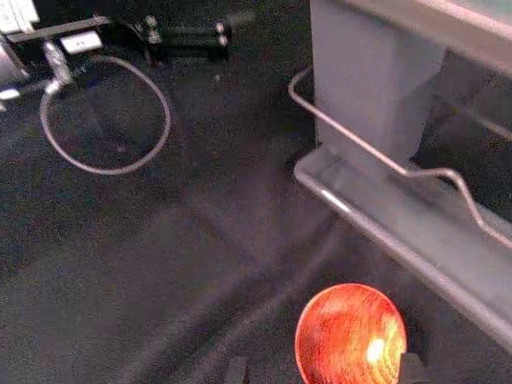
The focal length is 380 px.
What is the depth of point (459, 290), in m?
0.23
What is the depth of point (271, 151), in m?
0.31
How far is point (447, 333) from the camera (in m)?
0.23
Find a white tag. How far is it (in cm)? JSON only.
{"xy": [81, 42], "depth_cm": 23.6}
